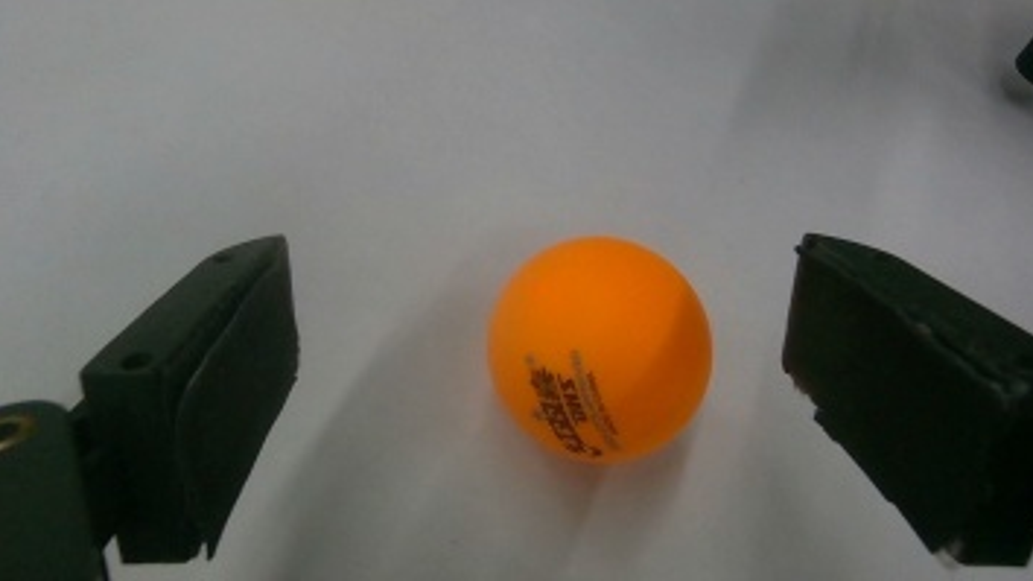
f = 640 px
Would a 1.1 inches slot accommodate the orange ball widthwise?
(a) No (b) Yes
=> (a)
